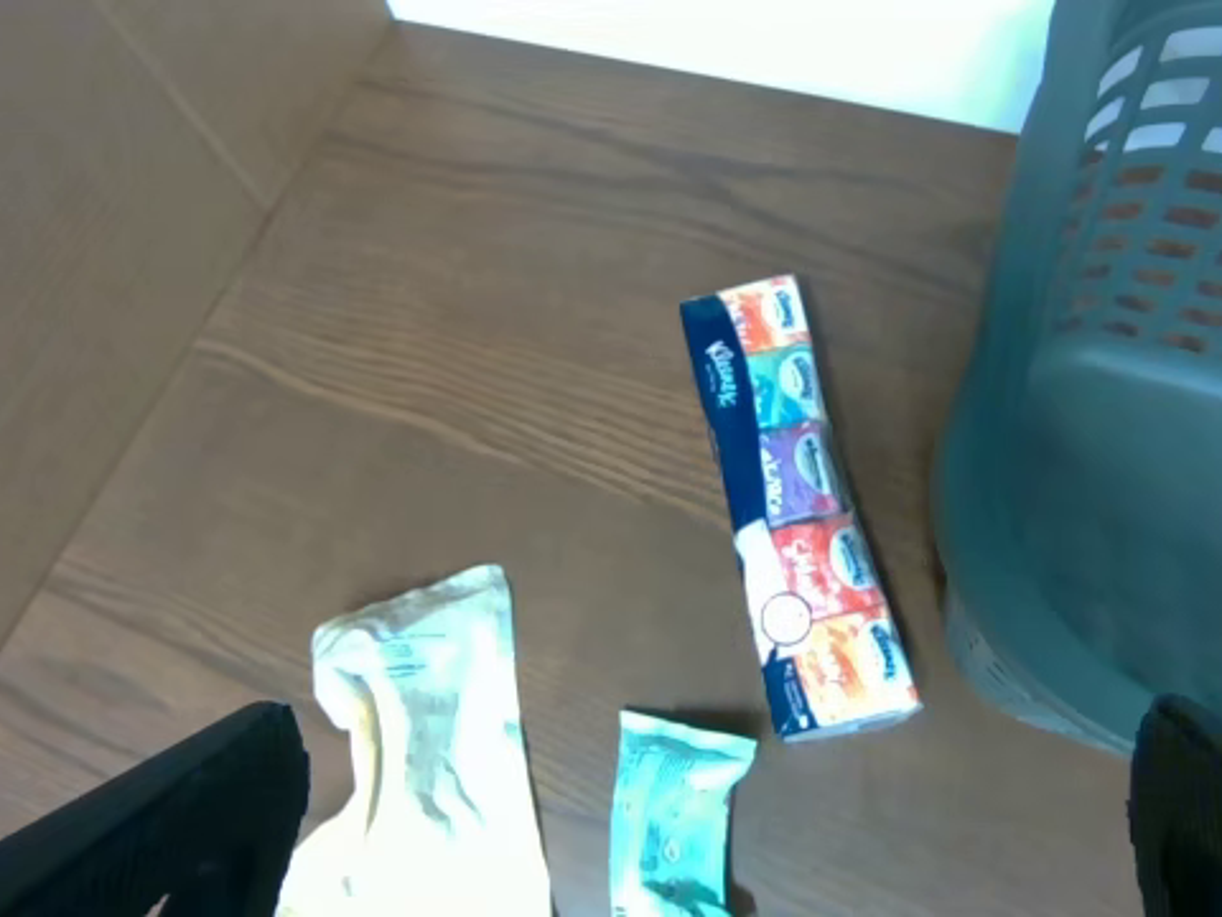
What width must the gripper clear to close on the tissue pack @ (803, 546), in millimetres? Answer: 65 millimetres.
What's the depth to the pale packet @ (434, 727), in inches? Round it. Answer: 18 inches.
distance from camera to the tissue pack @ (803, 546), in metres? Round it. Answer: 0.45 metres.
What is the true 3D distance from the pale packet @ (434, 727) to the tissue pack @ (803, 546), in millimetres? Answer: 231 millimetres.
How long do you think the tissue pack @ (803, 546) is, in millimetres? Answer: 270 millimetres.
